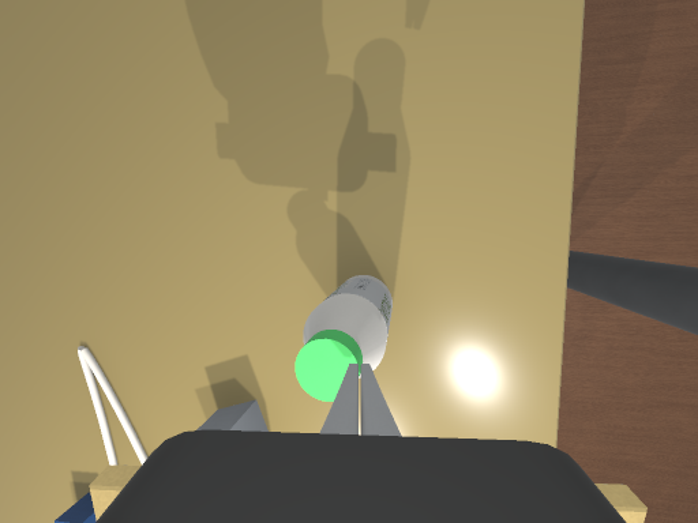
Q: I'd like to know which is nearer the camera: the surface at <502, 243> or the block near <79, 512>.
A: the surface at <502, 243>
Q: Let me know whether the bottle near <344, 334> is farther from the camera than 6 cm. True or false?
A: true
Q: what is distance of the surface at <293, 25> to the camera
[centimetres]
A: ~24.6 cm
